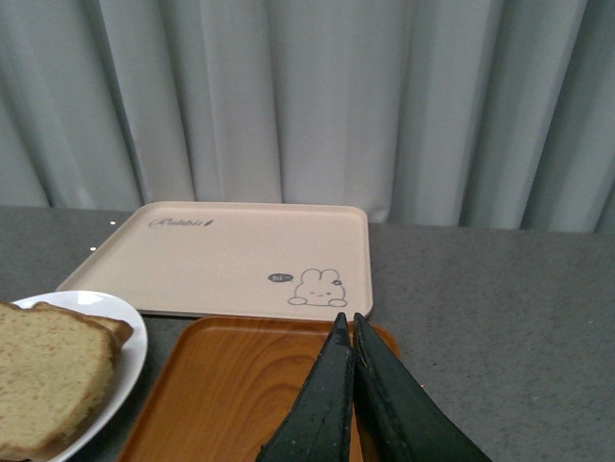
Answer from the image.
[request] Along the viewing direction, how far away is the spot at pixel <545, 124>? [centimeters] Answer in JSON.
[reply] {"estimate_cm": 52.2}
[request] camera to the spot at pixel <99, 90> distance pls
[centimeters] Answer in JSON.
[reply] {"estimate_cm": 55.7}
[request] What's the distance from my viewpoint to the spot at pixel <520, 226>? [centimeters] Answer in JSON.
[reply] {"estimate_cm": 64.9}
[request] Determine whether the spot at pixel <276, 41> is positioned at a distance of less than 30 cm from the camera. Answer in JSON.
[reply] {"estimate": false}
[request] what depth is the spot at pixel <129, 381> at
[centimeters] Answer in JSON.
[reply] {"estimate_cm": 32.3}
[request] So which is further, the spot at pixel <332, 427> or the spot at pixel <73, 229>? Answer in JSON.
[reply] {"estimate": "spot at pixel <73, 229>"}
